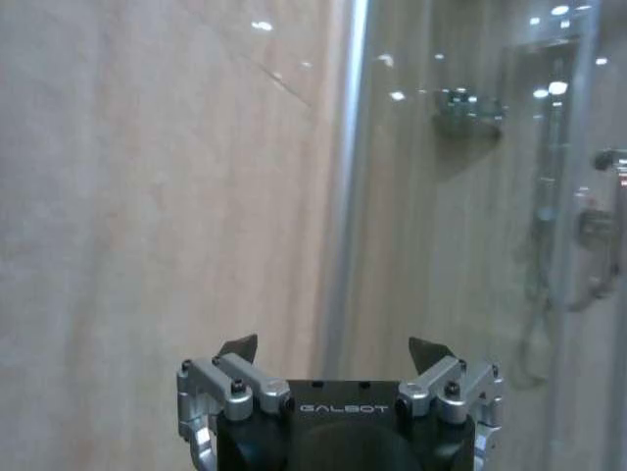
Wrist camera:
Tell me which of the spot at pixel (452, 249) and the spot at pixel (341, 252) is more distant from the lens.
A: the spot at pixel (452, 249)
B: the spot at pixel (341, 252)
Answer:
A
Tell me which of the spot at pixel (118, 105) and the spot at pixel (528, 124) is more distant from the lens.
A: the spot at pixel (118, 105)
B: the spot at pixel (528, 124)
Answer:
B
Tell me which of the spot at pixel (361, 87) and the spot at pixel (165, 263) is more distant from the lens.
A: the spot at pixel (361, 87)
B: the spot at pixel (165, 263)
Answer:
A
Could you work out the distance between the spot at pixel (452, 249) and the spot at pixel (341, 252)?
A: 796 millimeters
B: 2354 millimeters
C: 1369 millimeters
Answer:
A
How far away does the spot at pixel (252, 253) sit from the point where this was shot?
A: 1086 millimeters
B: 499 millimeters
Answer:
B
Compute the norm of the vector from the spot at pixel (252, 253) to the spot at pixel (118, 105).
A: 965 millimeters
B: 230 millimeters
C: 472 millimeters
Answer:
B
